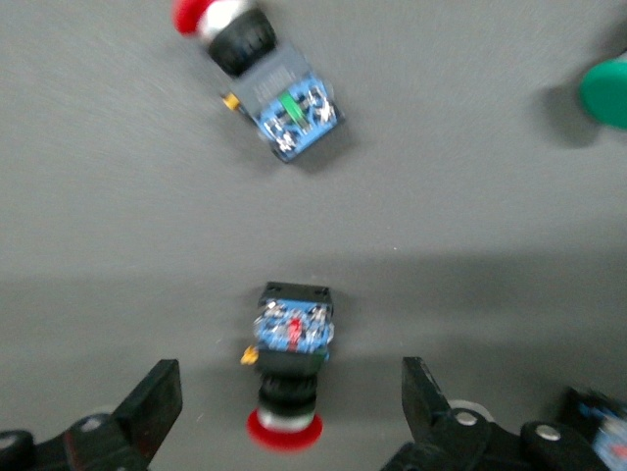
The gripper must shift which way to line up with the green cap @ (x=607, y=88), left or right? right
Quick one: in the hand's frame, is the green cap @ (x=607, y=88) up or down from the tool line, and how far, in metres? 0.129 meters up
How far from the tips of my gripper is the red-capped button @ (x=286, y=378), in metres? 0.020 meters
